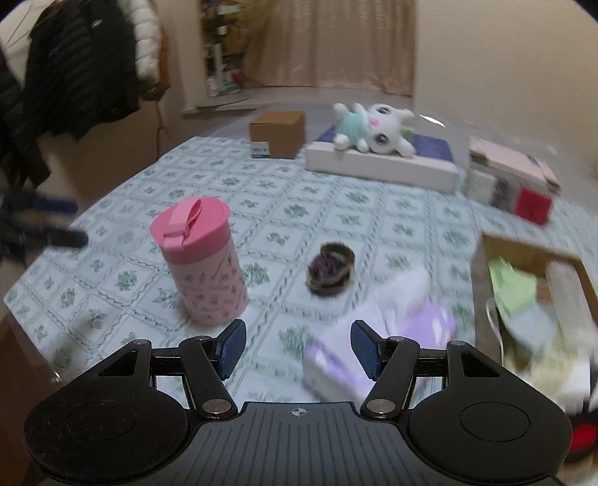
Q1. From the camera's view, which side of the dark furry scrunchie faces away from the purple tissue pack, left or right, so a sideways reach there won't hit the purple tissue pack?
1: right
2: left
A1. 2

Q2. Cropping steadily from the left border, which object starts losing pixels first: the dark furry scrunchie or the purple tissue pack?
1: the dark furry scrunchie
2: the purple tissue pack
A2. 1

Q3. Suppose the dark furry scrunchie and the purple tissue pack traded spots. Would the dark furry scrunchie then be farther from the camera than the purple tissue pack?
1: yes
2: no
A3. 2

